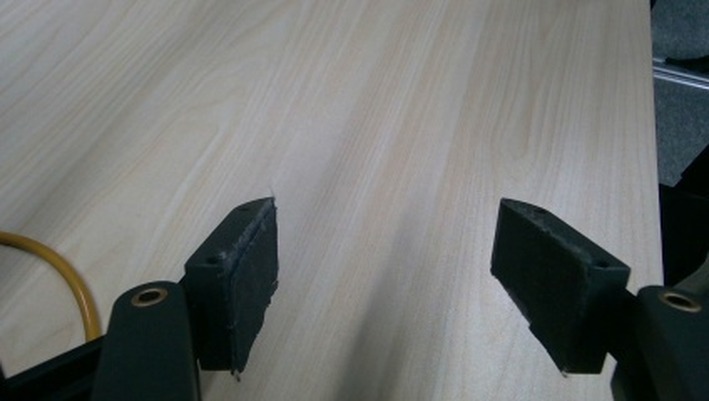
the point at (x=333, y=177) depth: 18.7 cm
distance from camera to the point at (x=87, y=44): 23.4 cm
d(the point at (x=333, y=177), the point at (x=87, y=44)): 19.2 cm
the point at (x=365, y=106)/the point at (x=637, y=309) closer to camera: the point at (x=637, y=309)
distance camera to the point at (x=56, y=50): 23.1 cm
